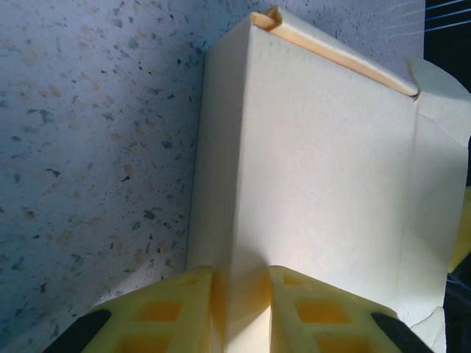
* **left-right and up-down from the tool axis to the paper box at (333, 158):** 32 millimeters to the right / 33 millimeters up
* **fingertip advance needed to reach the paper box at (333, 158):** 25 millimeters
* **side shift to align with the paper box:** 32 millimeters to the right
